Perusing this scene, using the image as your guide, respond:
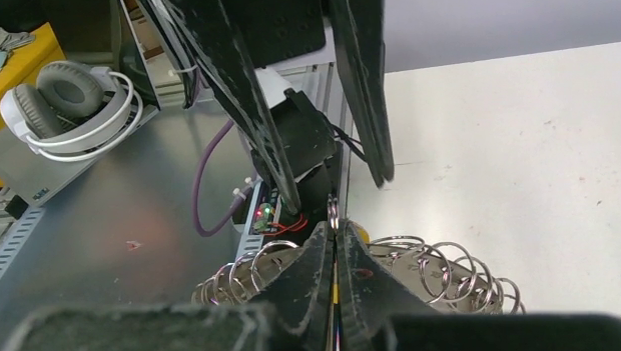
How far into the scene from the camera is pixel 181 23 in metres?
0.149

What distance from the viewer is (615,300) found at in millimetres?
361

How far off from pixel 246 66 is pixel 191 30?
0.070 ft

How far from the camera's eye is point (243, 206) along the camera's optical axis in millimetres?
571

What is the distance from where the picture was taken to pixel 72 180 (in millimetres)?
697

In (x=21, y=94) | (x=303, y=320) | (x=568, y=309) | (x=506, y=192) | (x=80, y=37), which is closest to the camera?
(x=303, y=320)

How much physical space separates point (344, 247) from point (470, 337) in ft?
0.280

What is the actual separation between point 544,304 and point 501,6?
1.570 ft

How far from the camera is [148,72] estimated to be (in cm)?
72.1

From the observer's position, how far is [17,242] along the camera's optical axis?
0.633 metres

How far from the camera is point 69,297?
53.6cm

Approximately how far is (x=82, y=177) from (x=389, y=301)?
28.46 inches

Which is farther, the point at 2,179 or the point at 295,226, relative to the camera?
the point at 2,179

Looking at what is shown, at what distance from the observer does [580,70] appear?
578 millimetres

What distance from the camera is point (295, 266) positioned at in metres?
0.101

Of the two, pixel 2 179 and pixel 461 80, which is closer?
pixel 461 80

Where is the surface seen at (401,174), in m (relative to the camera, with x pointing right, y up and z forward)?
(0.113, 0.001, 0.531)

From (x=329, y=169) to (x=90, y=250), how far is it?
32.9 cm

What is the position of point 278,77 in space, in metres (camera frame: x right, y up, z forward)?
(-0.032, 0.102, 0.455)

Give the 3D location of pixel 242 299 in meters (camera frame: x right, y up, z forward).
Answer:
(-0.071, -0.132, 0.465)

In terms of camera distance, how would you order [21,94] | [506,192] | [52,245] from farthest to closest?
[21,94] → [52,245] → [506,192]

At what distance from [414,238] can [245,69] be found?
0.345m
